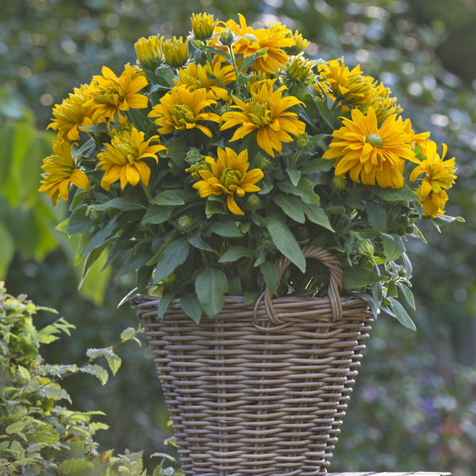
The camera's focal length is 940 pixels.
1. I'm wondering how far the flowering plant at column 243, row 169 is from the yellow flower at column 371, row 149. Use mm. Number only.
134
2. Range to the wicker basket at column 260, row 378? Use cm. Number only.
101.2
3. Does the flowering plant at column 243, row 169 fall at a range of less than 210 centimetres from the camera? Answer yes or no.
yes
